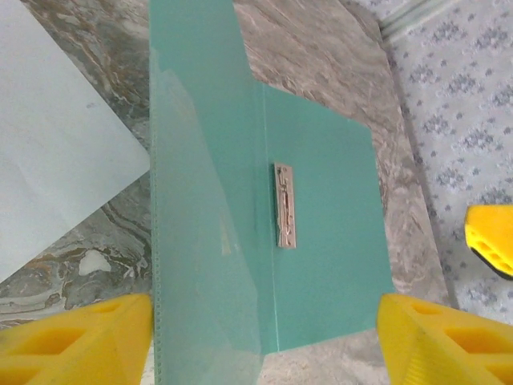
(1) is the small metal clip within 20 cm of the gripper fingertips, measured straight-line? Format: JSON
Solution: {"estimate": false}
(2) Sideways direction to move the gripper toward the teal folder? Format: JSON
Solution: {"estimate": "right"}
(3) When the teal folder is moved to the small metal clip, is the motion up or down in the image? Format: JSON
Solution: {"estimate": "up"}
